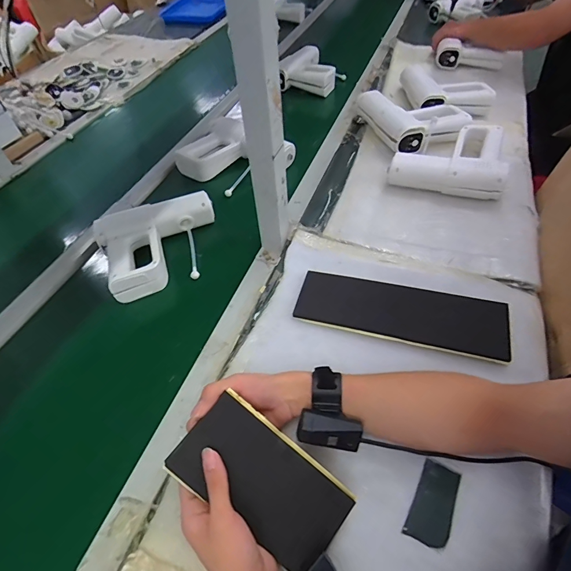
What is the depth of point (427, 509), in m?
0.398
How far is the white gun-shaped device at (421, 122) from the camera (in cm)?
83.9
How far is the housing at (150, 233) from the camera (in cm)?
64.3
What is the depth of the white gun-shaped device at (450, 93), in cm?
92.5
